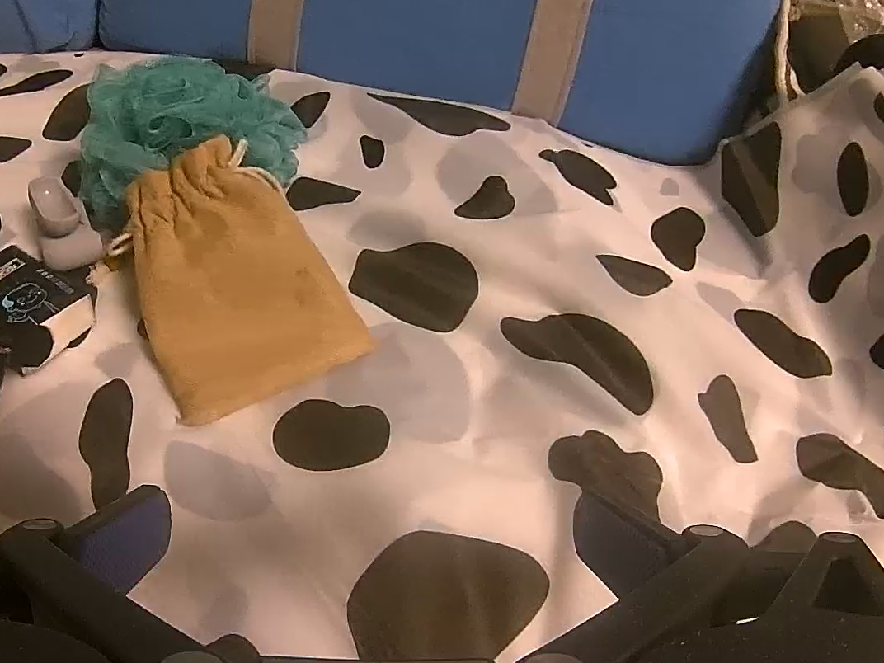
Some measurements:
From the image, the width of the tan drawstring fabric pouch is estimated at 8.5 cm.
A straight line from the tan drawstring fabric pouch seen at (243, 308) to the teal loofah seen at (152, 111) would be 12.1 cm long.
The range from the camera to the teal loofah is 29.4 cm.
